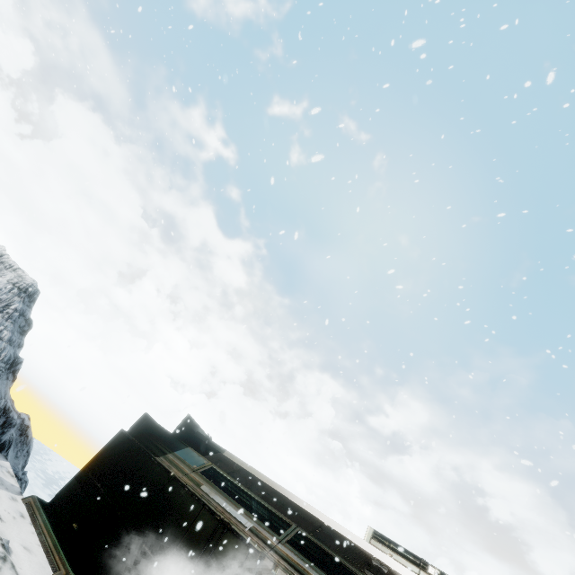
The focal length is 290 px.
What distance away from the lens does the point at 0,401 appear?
419 inches

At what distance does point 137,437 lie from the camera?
10.7 meters

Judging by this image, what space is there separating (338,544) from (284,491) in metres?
2.64

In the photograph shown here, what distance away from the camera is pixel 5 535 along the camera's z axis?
265 inches

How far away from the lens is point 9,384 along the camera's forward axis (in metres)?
11.6

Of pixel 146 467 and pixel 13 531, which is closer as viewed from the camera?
pixel 13 531

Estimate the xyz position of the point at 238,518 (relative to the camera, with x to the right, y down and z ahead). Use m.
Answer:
(-1.29, 6.07, 7.55)

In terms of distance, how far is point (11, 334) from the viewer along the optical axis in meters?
11.4

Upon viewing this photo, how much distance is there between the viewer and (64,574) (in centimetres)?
673

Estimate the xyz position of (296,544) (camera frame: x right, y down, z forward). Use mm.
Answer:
(359, 9806, 10953)

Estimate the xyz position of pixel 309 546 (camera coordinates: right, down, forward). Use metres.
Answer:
(0.81, 9.57, 10.61)

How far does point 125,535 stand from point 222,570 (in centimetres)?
316

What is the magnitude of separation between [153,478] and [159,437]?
2.31m

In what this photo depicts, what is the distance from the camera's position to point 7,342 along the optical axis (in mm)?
11164

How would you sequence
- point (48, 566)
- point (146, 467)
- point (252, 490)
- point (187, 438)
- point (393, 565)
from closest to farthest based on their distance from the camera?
point (48, 566)
point (393, 565)
point (146, 467)
point (252, 490)
point (187, 438)

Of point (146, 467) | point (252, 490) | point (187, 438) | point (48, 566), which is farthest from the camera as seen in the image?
point (187, 438)

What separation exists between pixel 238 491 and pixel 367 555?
6.93 m

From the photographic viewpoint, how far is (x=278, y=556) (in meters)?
6.61

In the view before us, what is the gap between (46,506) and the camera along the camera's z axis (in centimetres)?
890

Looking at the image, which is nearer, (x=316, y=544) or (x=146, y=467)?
(x=316, y=544)

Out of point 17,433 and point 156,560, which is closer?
point 156,560

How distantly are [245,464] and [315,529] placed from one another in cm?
388

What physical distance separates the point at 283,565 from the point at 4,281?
46.5 feet
